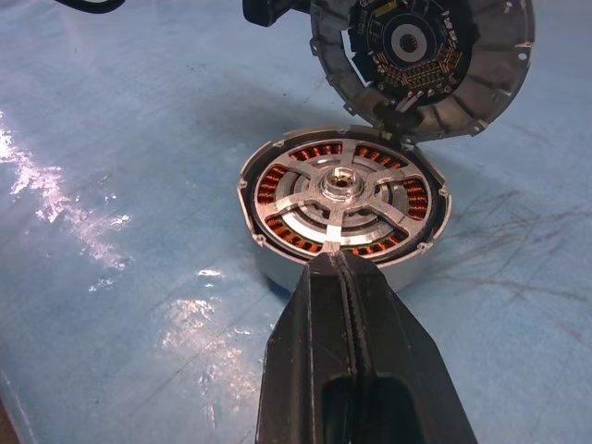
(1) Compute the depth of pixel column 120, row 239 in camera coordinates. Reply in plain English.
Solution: The depth is 8.0 in.
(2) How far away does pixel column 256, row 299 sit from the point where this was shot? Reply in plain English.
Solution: Roughly 6.9 in.
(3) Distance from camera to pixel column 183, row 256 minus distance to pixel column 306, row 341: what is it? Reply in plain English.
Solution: 5.1 in farther.
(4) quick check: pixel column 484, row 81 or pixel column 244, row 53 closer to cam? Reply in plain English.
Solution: Pixel column 484, row 81 is closer to the camera.
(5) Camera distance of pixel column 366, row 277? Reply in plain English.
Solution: 3.1 in, roughly.
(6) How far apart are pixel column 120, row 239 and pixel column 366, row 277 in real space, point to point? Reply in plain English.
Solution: My estimate is 6.6 in.
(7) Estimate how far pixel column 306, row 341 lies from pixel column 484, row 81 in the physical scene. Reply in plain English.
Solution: Straight line: 5.5 in.
